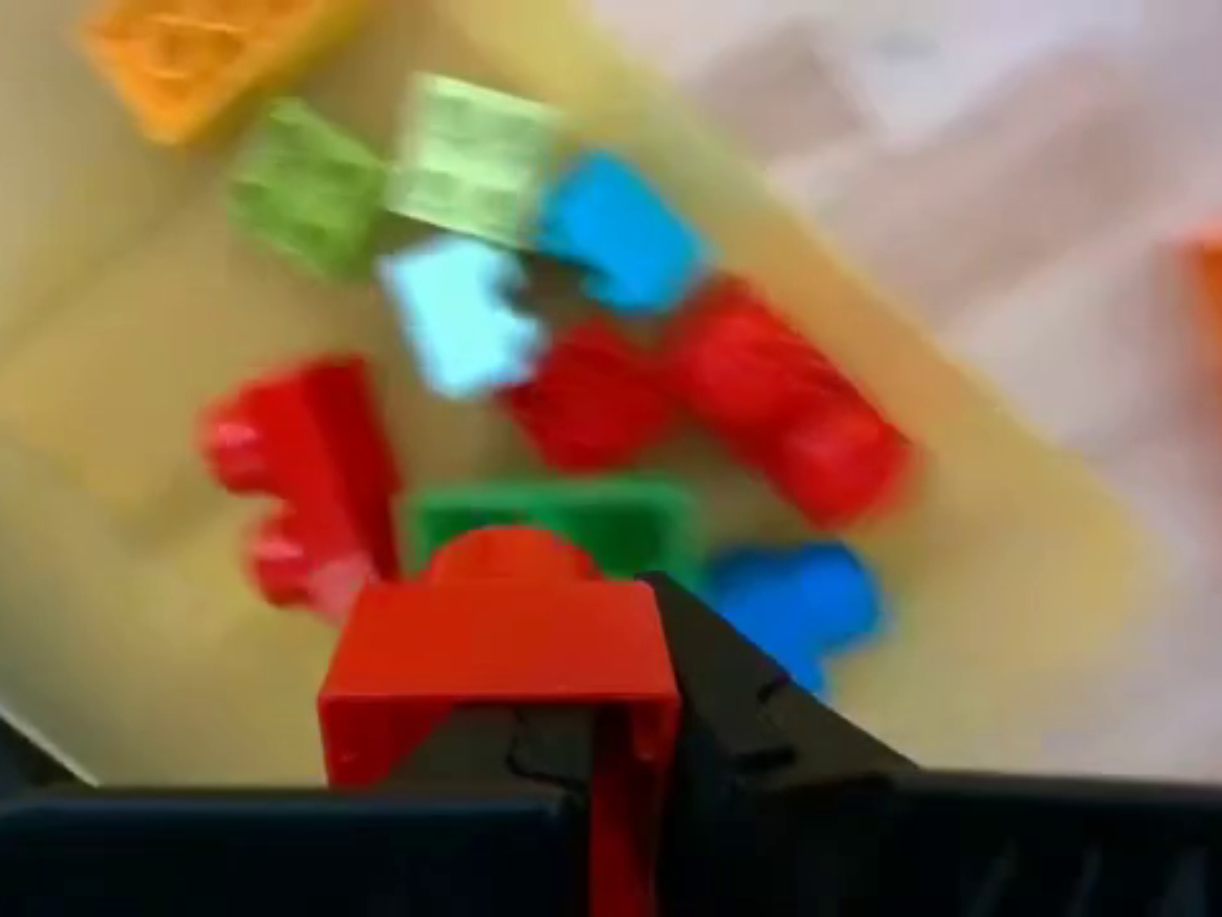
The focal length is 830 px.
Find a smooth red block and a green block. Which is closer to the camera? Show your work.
Smooth red block: at (479, 635), depth ~ 7.8 cm
Green block: at (304, 177), depth ~ 19.3 cm
Comparison: 7.8 < 19.3
Answer: smooth red block
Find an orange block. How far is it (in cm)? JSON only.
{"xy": [187, 54], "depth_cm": 19.2}
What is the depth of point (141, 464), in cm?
23.6
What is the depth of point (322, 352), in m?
0.223
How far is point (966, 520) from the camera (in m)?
0.217
